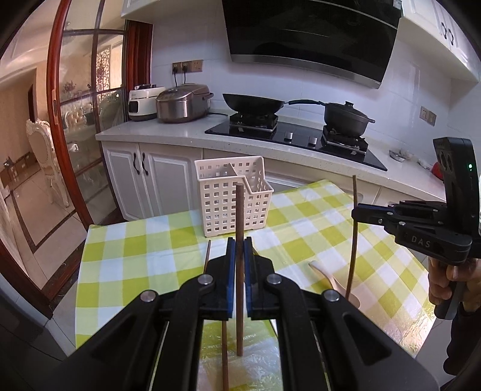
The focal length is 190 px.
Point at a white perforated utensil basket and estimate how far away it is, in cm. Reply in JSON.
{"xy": [211, 182], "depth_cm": 31.5}
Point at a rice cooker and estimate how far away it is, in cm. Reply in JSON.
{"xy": [142, 109], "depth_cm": 97.6}
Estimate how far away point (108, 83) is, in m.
0.918
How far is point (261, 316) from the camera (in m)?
0.063
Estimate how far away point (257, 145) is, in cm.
64.0
